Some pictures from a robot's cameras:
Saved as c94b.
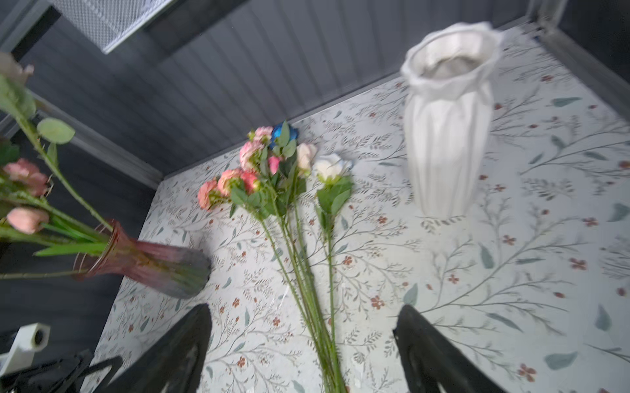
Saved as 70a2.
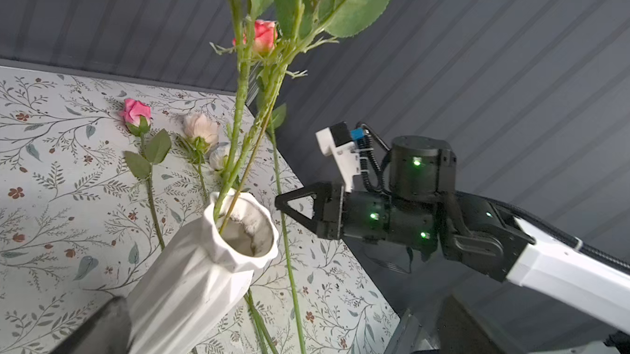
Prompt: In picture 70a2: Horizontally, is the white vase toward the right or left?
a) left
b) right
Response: a)

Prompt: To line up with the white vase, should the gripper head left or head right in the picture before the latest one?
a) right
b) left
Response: a)

